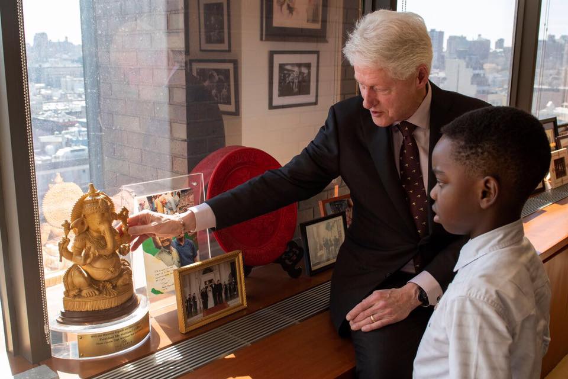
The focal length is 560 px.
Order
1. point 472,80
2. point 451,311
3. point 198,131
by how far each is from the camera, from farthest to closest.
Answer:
point 472,80 > point 198,131 > point 451,311

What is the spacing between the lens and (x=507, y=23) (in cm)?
372

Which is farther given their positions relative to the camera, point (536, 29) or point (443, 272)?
point (536, 29)

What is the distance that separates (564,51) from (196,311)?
383 centimetres

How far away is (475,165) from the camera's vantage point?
3.80 feet

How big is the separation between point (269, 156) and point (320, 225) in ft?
1.10

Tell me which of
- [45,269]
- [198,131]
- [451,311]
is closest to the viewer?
[451,311]

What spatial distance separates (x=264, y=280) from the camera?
216 centimetres

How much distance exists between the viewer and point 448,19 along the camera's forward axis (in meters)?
3.31

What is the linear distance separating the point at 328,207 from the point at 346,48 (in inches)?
31.4

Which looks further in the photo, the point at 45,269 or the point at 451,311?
the point at 45,269

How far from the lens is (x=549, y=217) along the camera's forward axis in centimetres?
291

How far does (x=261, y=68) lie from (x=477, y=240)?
4.07 feet

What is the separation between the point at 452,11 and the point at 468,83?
0.55 m

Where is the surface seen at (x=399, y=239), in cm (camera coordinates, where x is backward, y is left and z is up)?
(-181, -37, -16)

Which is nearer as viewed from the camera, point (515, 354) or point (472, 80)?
point (515, 354)

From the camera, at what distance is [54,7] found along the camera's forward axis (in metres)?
1.56

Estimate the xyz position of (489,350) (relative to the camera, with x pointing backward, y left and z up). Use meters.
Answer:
(-1.07, -0.39, -0.31)

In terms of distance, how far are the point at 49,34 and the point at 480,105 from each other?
4.42ft

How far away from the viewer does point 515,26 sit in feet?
12.3

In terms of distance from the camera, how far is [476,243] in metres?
1.20

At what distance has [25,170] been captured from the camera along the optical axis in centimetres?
143

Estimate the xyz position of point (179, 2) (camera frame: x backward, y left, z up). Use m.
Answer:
(-1.87, 0.35, 0.62)
